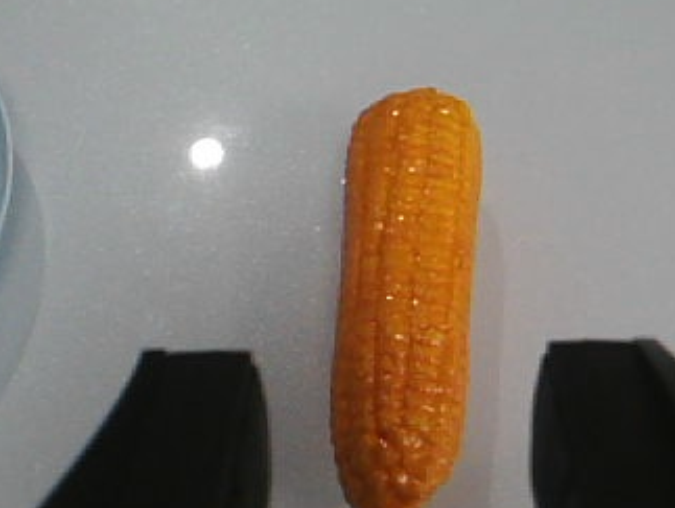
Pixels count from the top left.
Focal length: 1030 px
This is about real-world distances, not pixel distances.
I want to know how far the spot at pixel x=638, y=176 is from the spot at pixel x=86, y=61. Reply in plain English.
It comes to 20.9cm.
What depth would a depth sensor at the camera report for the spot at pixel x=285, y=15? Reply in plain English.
That's 39.6cm.
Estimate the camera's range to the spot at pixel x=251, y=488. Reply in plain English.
Roughly 10.5cm from the viewpoint.
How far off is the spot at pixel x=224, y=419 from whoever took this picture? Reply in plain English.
I'd say 10.2cm.
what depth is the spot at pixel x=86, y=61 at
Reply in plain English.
Around 38.9cm.
